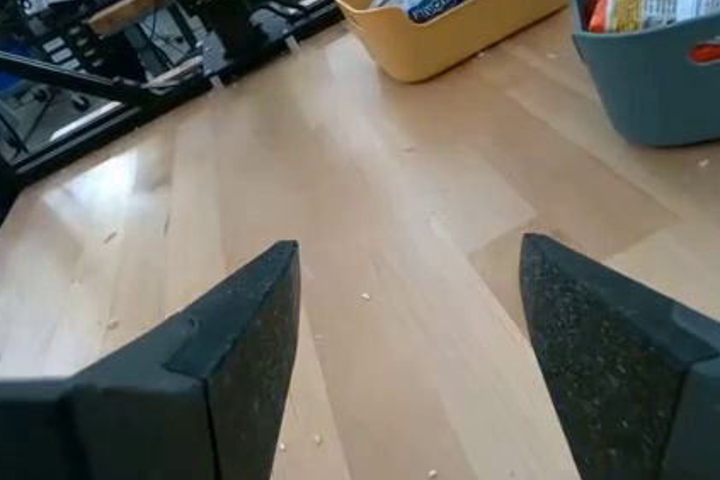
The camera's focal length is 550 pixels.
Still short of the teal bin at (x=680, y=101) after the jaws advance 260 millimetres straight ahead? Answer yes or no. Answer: No
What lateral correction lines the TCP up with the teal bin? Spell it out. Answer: Right: one hundred fifty millimetres
